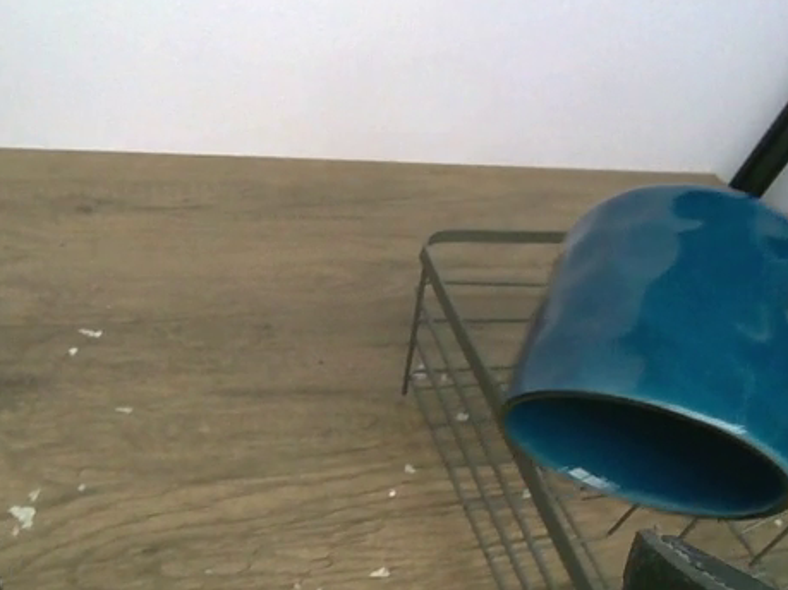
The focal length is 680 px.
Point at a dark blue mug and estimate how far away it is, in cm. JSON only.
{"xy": [663, 376], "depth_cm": 18.3}
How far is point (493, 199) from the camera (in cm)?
67.9
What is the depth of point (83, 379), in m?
0.429
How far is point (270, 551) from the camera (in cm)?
36.9
